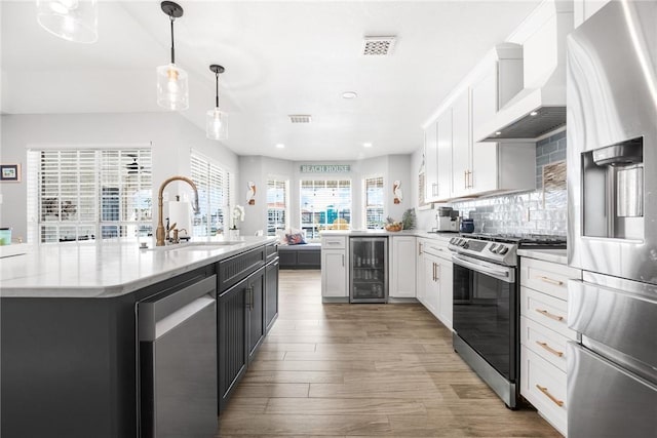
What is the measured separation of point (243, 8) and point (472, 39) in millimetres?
1751

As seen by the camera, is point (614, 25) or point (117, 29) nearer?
point (614, 25)

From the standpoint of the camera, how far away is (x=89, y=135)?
436cm

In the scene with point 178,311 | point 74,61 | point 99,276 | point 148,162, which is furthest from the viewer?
point 148,162

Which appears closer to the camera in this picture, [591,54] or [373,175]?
[591,54]

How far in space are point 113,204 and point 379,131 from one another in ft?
13.7

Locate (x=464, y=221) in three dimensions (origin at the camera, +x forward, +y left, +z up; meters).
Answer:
(3.54, -1.53, -0.02)

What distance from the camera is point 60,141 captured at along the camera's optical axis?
4395 mm

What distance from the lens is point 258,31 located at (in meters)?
2.38

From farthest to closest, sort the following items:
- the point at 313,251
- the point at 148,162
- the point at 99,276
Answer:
the point at 313,251
the point at 148,162
the point at 99,276

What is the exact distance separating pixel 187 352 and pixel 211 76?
2.78 m

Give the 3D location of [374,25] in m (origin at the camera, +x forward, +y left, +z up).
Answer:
(2.33, -0.34, 1.44)

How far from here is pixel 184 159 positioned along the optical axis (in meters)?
4.54

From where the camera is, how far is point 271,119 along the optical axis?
15.0 feet

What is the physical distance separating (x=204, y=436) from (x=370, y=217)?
6.51m

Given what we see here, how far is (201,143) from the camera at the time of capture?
518 cm

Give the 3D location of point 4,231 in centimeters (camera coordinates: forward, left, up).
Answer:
(379, 391, -15)

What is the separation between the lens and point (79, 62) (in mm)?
3027

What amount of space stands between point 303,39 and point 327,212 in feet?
18.3

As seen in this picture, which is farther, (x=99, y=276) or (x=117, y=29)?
(x=117, y=29)

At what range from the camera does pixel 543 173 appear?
2.46 metres

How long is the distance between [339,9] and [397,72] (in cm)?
109

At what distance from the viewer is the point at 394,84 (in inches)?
132
